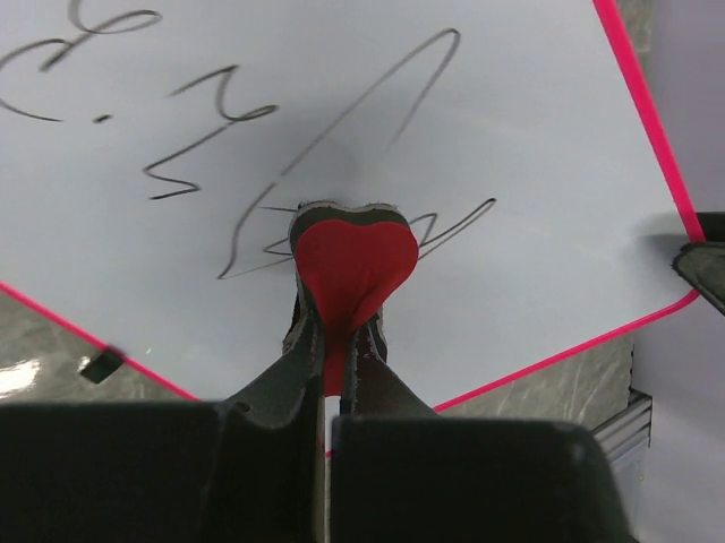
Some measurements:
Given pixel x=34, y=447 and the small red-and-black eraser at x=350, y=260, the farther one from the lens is the small red-and-black eraser at x=350, y=260.
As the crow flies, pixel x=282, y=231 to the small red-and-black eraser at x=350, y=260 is 92 mm.
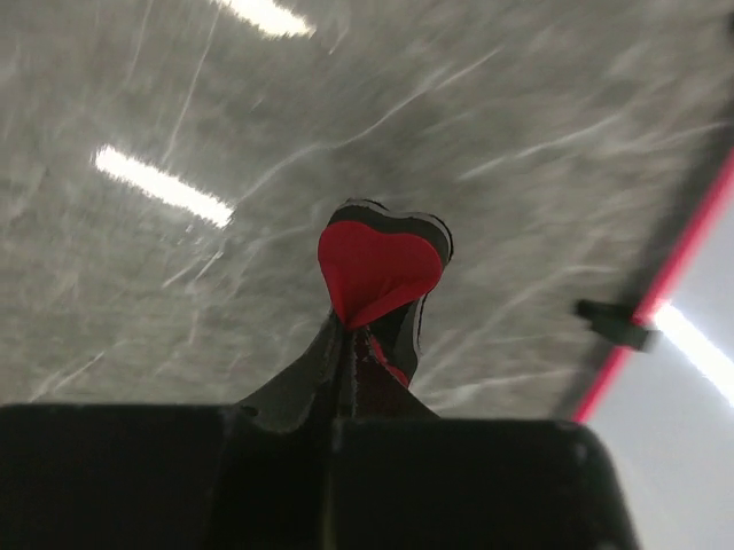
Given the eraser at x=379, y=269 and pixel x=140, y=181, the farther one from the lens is pixel x=140, y=181.
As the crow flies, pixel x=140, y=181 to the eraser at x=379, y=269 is 126 mm.
